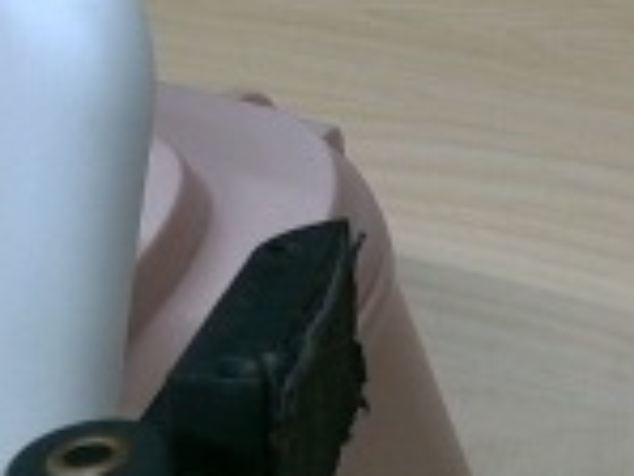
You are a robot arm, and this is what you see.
<question>am i right that the surface at (380, 172) is further from camera than the handle near (44, 82)
True or false?</question>
<answer>True</answer>
<question>Depth of the surface at (240, 27) from the viewer, in mm? Answer in a sentence.</question>
<answer>The distance from the camera to the surface at (240, 27) is 442 millimeters.</answer>
<question>Range to the surface at (516, 74), in mm? Answer in a sentence.</question>
<answer>The z-distance from the camera to the surface at (516, 74) is 369 millimeters.</answer>
<question>Am I right that the surface at (580, 333) is closer to the camera than the surface at (270, 193), or not? True or false?</question>
<answer>False</answer>
<question>Work out whether the surface at (444, 354) or the surface at (355, 10) is the more distant one. Answer in a sentence.</question>
<answer>Between the surface at (444, 354) and the surface at (355, 10), the greater distance from the camera belongs to the surface at (355, 10).</answer>
<question>Distance from the handle near (44, 82) to the surface at (580, 333), in mm? Answer in a sentence.</question>
<answer>The direct distance between the surface at (580, 333) and the handle near (44, 82) works out to 211 millimeters.</answer>
